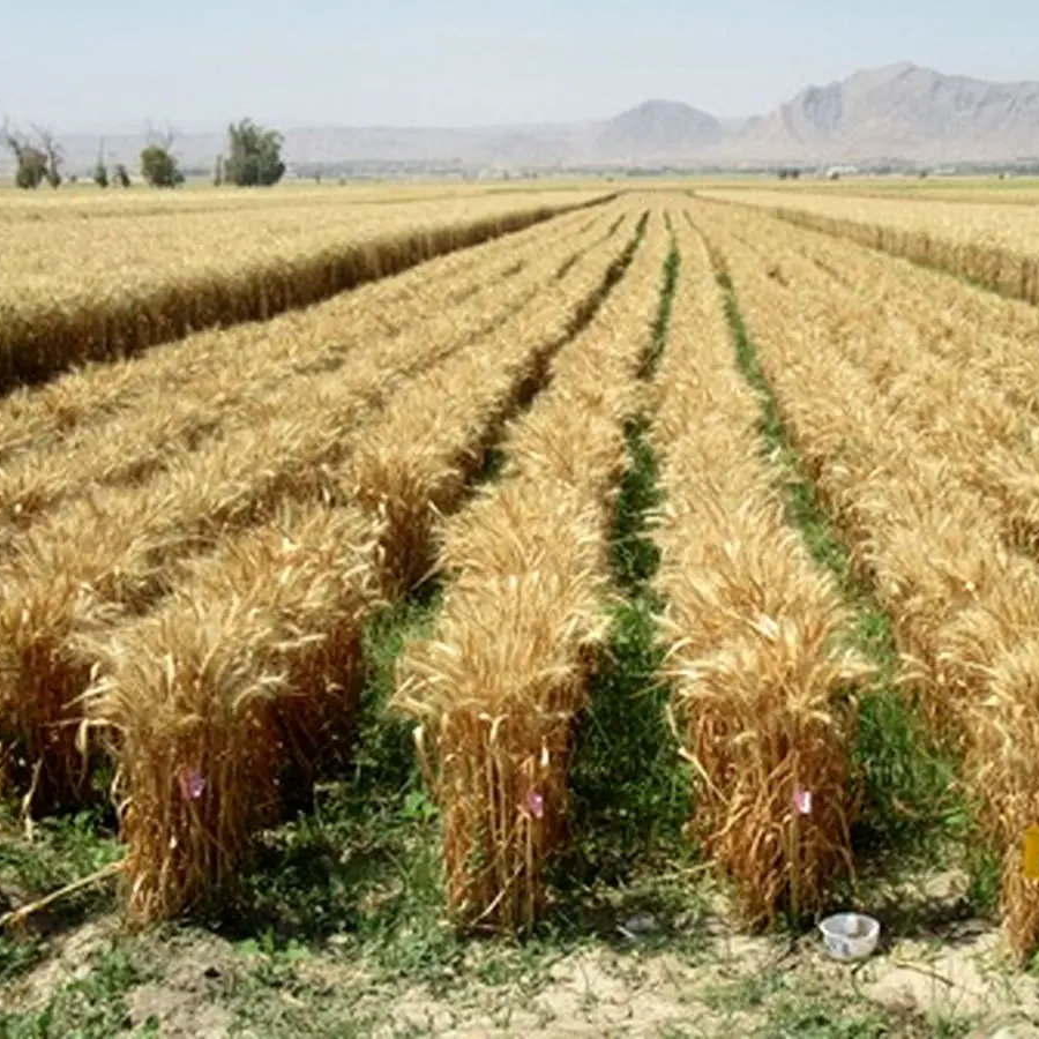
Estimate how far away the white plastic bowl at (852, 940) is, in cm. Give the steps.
Endpoints: (817, 927), (881, 927)
Actual span ≈ 25.1 cm
Span in pixels = 881 − 817 = 64 px
Focal length ≈ 1410 px
Depth = focal length × actual span / span in pixels = 1410 × 25.1 / 64 = 553.0 cm
